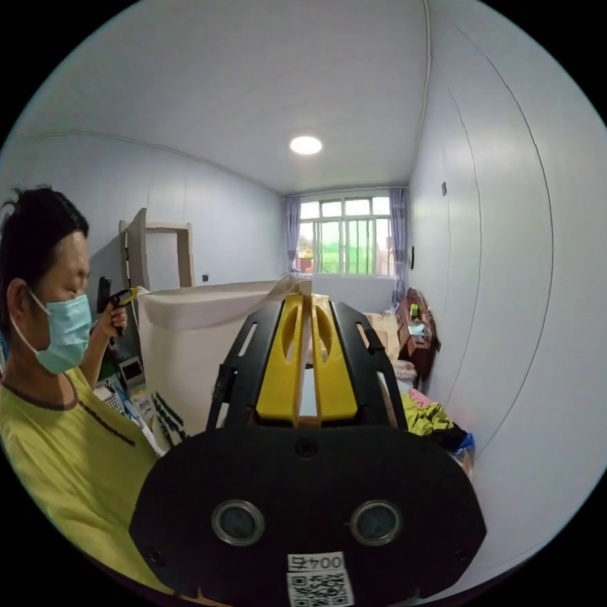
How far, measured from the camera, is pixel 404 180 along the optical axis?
4.318 metres

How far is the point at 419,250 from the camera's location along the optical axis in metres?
3.613

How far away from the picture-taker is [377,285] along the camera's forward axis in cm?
569.8

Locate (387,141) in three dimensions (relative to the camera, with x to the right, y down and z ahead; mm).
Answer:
(1601, -3143, 2716)

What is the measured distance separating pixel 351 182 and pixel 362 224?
52.87 inches

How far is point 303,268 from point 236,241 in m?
2.709

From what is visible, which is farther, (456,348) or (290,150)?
(290,150)

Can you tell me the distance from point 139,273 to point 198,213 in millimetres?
1975

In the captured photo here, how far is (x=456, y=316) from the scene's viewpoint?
1540mm

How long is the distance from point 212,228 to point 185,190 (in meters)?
1.069

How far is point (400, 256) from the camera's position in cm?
524.1

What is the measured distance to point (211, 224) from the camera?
3837 millimetres

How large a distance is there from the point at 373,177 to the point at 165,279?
5.761 m

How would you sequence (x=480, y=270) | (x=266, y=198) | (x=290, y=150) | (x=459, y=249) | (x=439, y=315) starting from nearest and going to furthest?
1. (x=480, y=270)
2. (x=459, y=249)
3. (x=439, y=315)
4. (x=290, y=150)
5. (x=266, y=198)

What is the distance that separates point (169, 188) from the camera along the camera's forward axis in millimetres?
2714

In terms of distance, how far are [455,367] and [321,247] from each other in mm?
5599

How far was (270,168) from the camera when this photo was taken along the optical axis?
13.383ft

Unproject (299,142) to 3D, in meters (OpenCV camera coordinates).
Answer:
(-0.115, -3.137, 2.979)

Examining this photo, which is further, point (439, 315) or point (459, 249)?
point (439, 315)

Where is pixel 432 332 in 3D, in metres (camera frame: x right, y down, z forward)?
(1.768, 0.397, 2.242)

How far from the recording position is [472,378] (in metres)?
1.041

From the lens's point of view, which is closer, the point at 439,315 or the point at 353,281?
the point at 439,315

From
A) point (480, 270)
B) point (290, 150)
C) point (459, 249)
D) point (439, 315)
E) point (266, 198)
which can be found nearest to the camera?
point (480, 270)
